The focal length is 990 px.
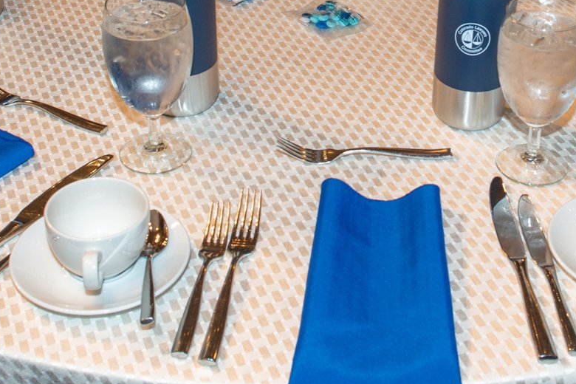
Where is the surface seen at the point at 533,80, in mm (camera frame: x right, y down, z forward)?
(250, -113, 995)

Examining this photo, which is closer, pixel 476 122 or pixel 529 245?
pixel 529 245

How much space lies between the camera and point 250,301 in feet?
3.08

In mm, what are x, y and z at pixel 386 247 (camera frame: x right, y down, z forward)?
(98, 54, 986)

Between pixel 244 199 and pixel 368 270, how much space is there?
0.53 ft

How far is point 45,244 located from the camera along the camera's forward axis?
989mm

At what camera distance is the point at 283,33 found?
4.41ft

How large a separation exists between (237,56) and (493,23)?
0.37 meters

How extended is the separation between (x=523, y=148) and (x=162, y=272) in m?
0.45

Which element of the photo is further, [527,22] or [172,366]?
[527,22]

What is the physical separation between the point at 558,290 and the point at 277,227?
0.94ft

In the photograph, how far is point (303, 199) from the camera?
1058 mm

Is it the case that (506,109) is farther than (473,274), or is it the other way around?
(506,109)

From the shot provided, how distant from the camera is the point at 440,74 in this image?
1.14 m

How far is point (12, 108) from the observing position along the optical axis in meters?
1.21

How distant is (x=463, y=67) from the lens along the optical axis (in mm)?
1113

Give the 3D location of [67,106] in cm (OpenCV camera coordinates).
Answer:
(-27, -10, 121)

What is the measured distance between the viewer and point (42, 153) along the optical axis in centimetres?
113

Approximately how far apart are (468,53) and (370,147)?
0.50 feet

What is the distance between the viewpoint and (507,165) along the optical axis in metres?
1.09

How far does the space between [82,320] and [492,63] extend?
0.53 m
